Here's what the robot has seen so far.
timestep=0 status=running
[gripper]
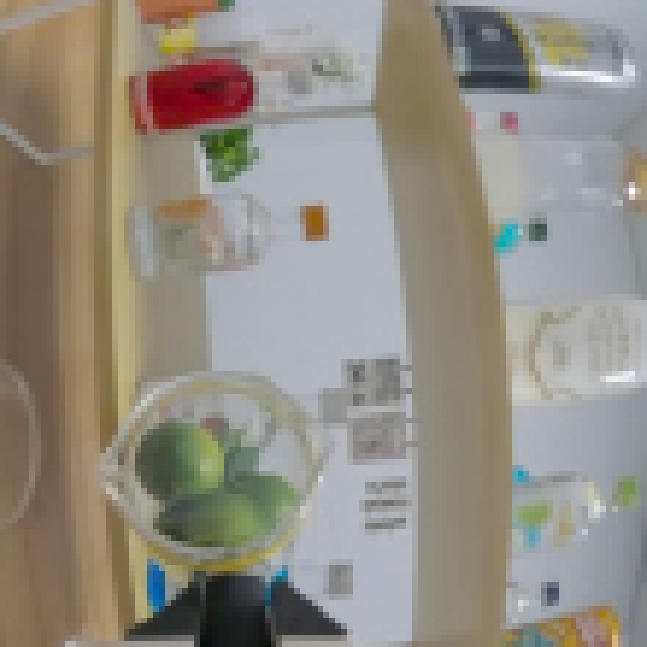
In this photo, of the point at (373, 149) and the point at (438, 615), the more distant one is the point at (373, 149).
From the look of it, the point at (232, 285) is 2.09 m from the camera.
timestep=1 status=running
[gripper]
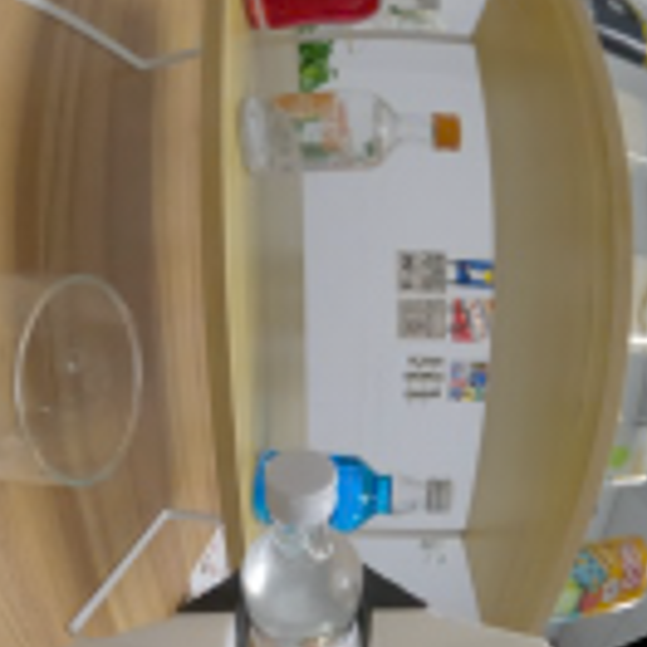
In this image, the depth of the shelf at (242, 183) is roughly 0.18 m.
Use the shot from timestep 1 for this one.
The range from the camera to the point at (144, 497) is 0.37 m.
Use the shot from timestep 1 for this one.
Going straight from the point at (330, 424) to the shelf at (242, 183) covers 2.01 m.
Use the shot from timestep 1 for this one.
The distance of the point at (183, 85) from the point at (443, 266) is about 1.66 m.
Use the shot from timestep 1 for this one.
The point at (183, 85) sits 0.45 m from the camera.
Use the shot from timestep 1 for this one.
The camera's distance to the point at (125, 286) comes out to 0.35 m.
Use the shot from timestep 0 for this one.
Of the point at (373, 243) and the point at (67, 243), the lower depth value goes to the point at (67, 243).
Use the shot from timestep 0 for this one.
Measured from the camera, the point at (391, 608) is 1.94 m away.
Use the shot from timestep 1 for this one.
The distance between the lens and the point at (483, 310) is 1.95 m.
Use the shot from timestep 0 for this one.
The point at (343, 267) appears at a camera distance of 2.10 m.
